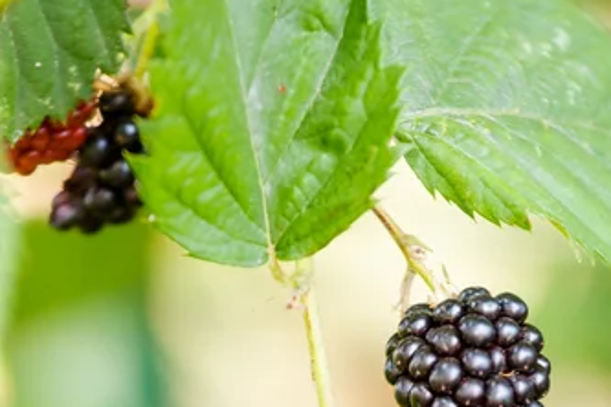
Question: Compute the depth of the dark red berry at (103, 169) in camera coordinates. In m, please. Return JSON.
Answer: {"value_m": 0.291}

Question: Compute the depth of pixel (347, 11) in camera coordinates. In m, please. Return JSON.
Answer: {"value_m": 0.249}

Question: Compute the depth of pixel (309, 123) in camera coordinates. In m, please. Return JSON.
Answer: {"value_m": 0.251}

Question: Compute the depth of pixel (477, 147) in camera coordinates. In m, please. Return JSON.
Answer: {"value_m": 0.283}

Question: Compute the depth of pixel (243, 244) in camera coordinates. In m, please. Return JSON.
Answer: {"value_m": 0.256}

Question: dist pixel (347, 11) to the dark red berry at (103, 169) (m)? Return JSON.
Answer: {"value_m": 0.056}

